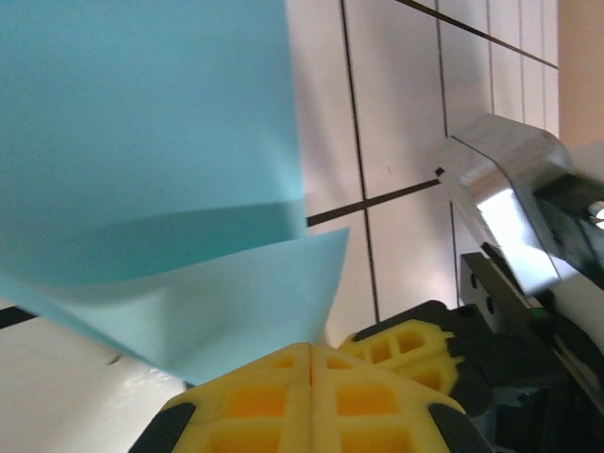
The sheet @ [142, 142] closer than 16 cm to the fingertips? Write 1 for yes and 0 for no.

1

